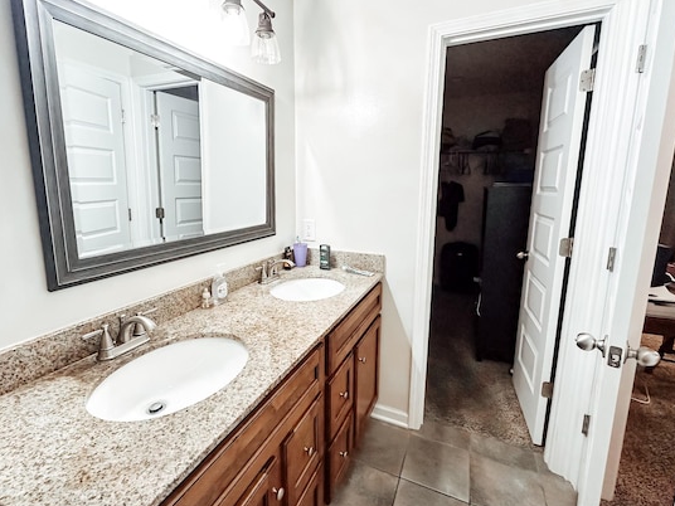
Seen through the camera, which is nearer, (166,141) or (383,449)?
(166,141)

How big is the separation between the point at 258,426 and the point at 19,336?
0.64 meters

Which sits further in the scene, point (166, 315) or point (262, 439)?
point (166, 315)

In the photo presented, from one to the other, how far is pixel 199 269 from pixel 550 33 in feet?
8.84

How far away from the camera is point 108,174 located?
36.6 inches

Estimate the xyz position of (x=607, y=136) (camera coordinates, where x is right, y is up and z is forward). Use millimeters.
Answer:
(1068, 469, 1340)

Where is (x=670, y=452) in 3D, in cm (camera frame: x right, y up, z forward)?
(164, -98, 178)

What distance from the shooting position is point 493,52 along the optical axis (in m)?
2.55

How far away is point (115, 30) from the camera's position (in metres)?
0.89

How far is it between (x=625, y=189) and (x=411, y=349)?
46.6 inches

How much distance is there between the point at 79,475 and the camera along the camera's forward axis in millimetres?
549

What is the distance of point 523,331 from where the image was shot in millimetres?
2116

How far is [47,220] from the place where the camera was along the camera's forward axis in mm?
784

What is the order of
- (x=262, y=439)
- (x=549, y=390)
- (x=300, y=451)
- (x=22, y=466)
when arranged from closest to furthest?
(x=22, y=466) < (x=262, y=439) < (x=300, y=451) < (x=549, y=390)

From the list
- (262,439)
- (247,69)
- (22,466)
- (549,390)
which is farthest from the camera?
(549,390)

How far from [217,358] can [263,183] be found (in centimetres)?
94

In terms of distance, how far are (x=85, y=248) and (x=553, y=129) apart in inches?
84.8

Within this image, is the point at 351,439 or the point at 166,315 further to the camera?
the point at 351,439

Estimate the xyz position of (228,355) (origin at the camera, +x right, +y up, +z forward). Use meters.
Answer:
(-0.36, -0.33, 1.06)

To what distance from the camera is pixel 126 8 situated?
36.2 inches

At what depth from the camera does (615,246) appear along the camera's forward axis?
1.28m

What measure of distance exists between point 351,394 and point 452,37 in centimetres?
174

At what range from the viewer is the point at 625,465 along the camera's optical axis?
1.70 m
